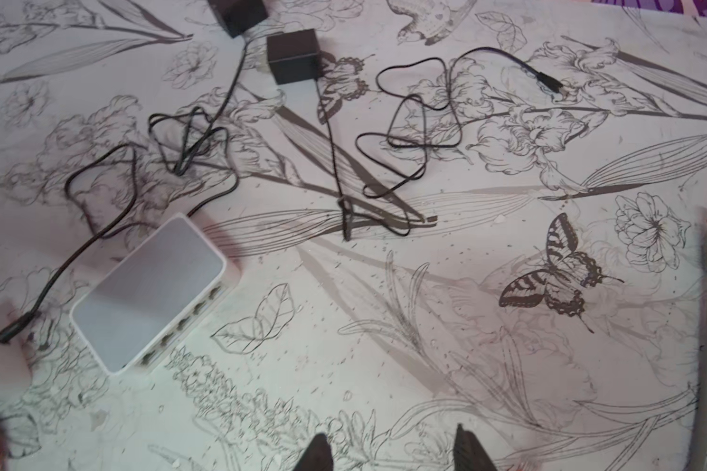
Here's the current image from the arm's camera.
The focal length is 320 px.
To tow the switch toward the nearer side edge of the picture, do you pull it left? Yes
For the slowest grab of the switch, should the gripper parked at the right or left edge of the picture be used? Right
